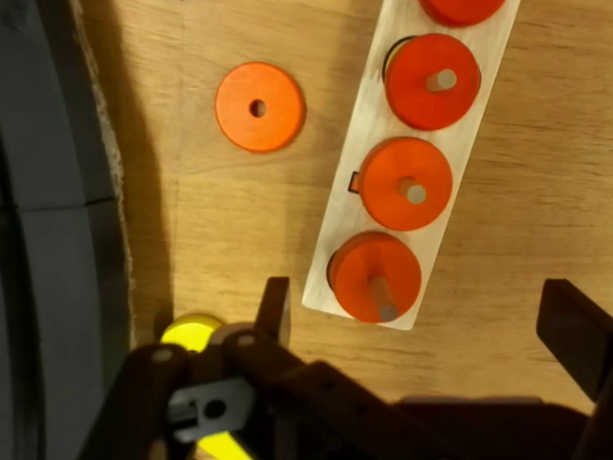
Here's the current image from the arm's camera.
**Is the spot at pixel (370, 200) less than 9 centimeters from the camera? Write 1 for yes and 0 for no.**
0

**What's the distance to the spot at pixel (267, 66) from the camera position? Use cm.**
Its depth is about 20 centimeters.

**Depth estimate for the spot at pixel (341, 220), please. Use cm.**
Somewhere near 21 centimeters.

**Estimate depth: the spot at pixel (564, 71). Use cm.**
The depth is 20 centimeters.

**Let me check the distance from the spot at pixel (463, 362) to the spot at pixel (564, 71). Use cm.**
I'd say 15 centimeters.

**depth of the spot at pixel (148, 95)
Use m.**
Around 0.21 meters.

